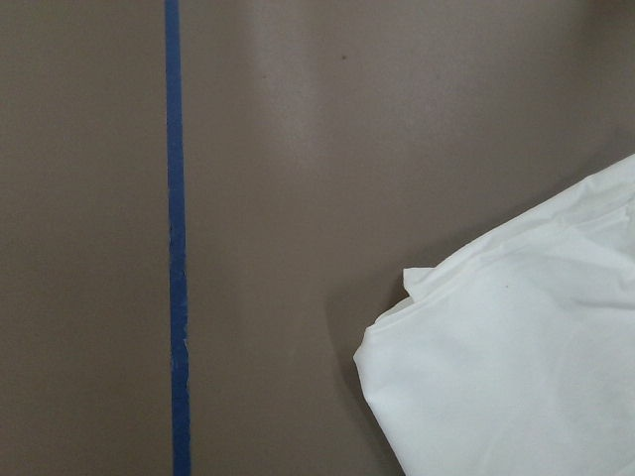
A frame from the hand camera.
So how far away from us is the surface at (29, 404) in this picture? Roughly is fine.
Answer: 25 cm
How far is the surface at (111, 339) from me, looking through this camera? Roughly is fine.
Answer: 26 cm
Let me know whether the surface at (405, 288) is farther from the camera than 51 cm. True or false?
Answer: False
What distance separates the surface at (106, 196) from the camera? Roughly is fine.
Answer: 28 cm
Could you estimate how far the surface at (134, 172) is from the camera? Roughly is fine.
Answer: 29 cm
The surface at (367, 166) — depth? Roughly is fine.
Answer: 31 cm
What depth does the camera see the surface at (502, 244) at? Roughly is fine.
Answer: 30 cm
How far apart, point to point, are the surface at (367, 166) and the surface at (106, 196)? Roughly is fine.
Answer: 17 cm
